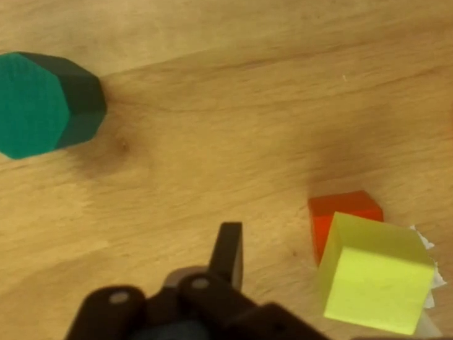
From this photo, how wide is the small yellow cube at column 379, row 276 in centimeters? Answer: I'd put it at 4.0 centimetres.
How far away does the small yellow cube at column 379, row 276 sit from the point where this was shot in centimeters? Answer: Looks like 15.3 centimetres.
I want to know how far the like-made red cube at column 326, row 218 is from the camera. Answer in centimeters. Answer: Looks like 18.3 centimetres.
